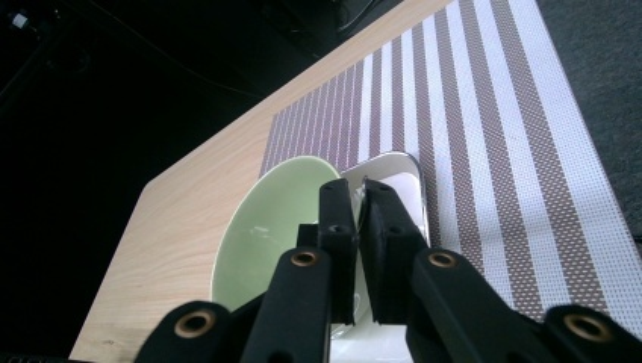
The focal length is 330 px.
Operator: I want to know how far point x=639, y=155 is from the camera.
A. 37.9 centimetres B. 67.7 centimetres C. 120.8 centimetres
Robot: B
Operator: From the viewpoint of this shot, is point x=480, y=226 under 10 centimetres away?
A. Yes B. No
Robot: B
Operator: what's the real distance point x=299, y=100 to point x=523, y=55
A. 8.4 centimetres B. 25.1 centimetres C. 14.5 centimetres
Robot: B
Operator: Compare the depth of point x=344, y=260 and point x=620, y=218; which is closer to the camera?
A. point x=344, y=260 B. point x=620, y=218
Robot: A
Operator: distance camera point x=402, y=47
A. 12.9 centimetres B. 20.0 centimetres C. 30.9 centimetres
Robot: C
Operator: What distance separates point x=639, y=155 from point x=480, y=226?
A. 76.1 centimetres B. 36.0 centimetres
Robot: A
